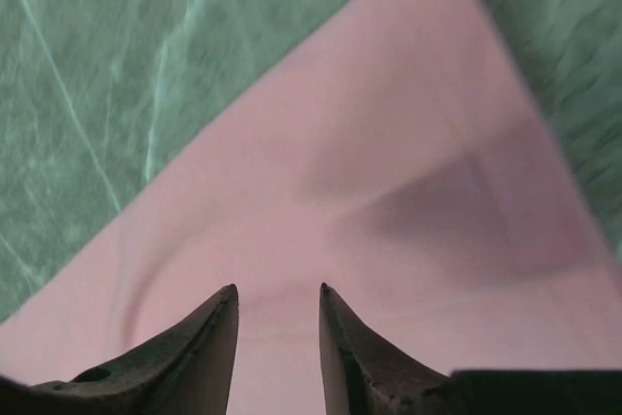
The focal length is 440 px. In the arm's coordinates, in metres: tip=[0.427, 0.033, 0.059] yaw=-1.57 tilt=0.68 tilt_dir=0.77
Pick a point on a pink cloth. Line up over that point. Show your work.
Pink cloth: at (388, 168)
Spot straight below the gripper: (332, 250)
Offset right in the picture ~ 0.021 m
Offset up in the picture ~ 0.038 m
Picture right, in the arm's axes = (cos(yaw), sin(yaw)) = (cos(-1.57), sin(-1.57)) = (0.001, -1.000)
Picture up, in the arm's axes = (-sin(yaw), cos(yaw)) = (1.000, 0.001)
Move = offset right * picture right + offset up * picture up = 0.021 * (0.001, -1.000) + 0.038 * (1.000, 0.001) = (0.038, -0.021) m
Goal = tip + move = (0.427, 0.033) + (0.038, -0.021) = (0.465, 0.012) m
Length of the move = sqrt(0.038**2 + (-0.021)**2) = 0.043 m
Lined up to begin with (within 0.02 m)? 0.043 >= 0.02, so no
